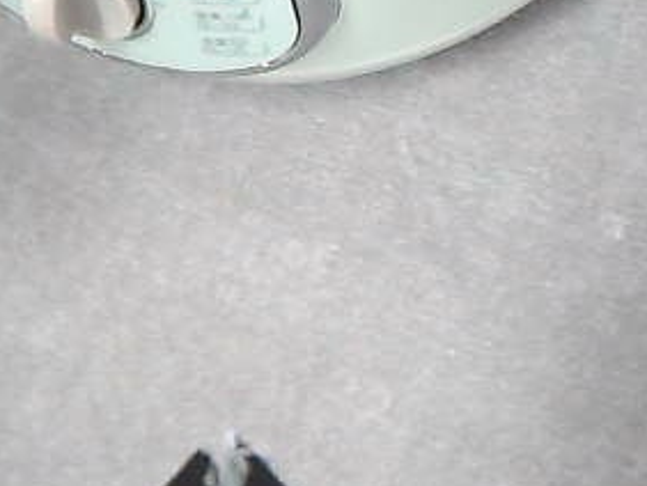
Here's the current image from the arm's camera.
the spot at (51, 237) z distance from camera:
32.9 cm
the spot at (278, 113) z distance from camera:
33.5 cm
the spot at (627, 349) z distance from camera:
30.7 cm
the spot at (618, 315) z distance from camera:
31.0 cm
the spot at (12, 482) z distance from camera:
30.9 cm
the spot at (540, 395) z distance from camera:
30.5 cm
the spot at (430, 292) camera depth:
31.6 cm
